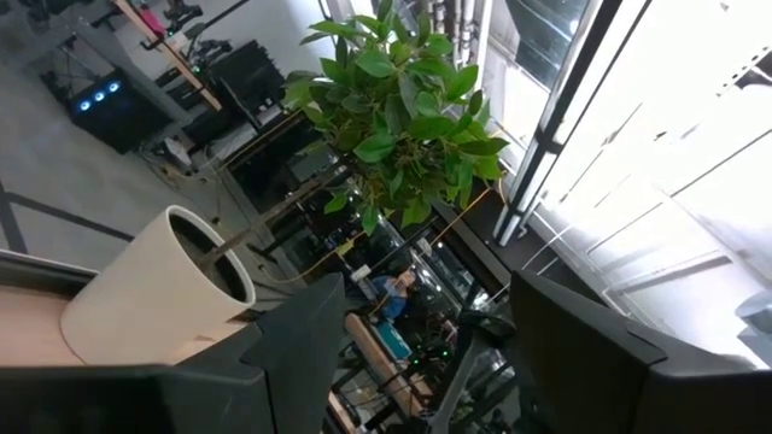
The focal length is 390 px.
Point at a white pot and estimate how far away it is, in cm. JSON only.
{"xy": [151, 303], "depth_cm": 35.9}
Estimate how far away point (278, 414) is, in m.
0.062
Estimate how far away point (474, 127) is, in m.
0.362
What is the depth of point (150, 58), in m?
3.535
